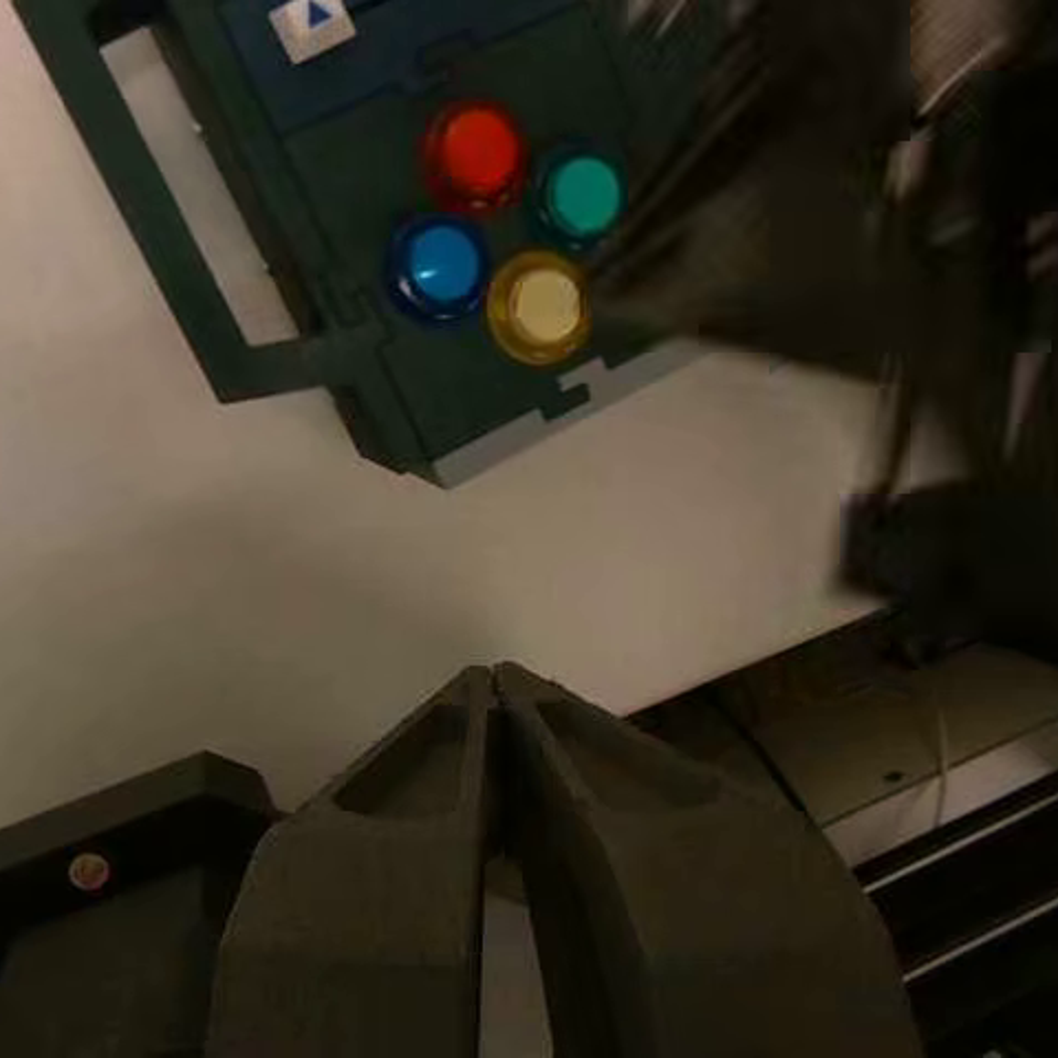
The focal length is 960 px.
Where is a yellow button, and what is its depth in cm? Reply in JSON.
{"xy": [534, 298], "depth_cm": 28.0}
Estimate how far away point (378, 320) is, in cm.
27.7
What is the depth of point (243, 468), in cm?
36.1
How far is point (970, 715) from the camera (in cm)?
48.9
